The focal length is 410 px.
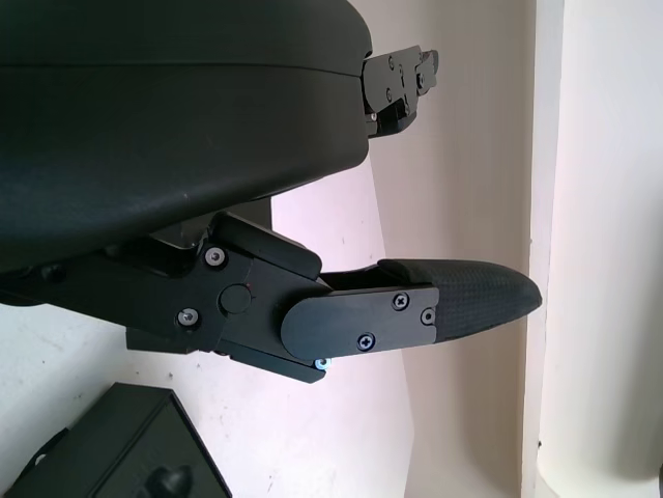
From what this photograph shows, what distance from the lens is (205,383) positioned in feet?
0.713

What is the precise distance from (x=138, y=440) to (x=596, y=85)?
1.432ft

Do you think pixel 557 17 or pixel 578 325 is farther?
pixel 578 325

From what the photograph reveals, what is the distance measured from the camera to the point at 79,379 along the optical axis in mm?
155

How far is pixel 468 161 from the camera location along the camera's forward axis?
44.2 cm

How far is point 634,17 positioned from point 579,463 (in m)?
0.577

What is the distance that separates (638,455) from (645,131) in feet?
1.462

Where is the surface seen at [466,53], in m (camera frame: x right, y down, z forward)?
(0.131, -0.187, 0.389)

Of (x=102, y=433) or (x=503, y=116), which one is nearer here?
(x=102, y=433)

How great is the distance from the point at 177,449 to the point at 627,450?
2.090 feet

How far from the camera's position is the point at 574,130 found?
387 millimetres

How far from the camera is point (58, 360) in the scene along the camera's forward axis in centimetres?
14.8

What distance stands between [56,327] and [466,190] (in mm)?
412

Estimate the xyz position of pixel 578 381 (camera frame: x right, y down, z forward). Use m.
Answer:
(0.321, 0.173, 0.522)

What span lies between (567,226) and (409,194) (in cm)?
17.3

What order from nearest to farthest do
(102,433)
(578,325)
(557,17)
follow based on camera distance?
1. (102,433)
2. (557,17)
3. (578,325)

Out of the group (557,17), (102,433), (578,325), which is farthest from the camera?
(578,325)

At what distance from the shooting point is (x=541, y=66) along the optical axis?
0.348 meters

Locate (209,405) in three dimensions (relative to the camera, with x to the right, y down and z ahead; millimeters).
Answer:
(-65, 85, 219)

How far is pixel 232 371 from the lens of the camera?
238mm

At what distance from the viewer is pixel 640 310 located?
0.449 m

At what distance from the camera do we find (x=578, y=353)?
502mm

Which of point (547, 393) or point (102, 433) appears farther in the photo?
point (547, 393)
